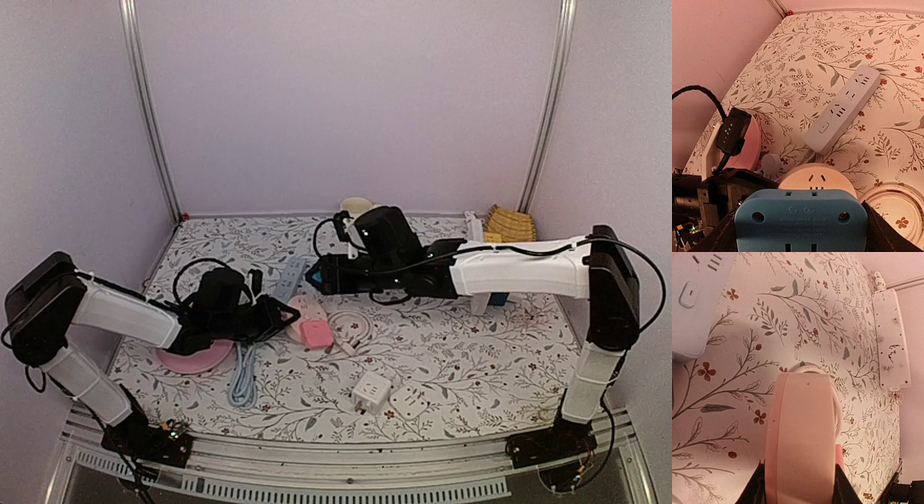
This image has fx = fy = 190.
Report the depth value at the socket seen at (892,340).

It's 45.3 centimeters away.

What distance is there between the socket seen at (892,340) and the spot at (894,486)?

Looks like 44.5 centimeters.

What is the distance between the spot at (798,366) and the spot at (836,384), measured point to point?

approx 8.9 centimeters

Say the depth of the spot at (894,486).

47.7 centimeters, roughly.

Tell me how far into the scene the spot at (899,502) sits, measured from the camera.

The spot at (899,502) sits about 44.8 centimeters away.

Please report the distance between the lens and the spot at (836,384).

It's roughly 27.9 centimeters from the lens.

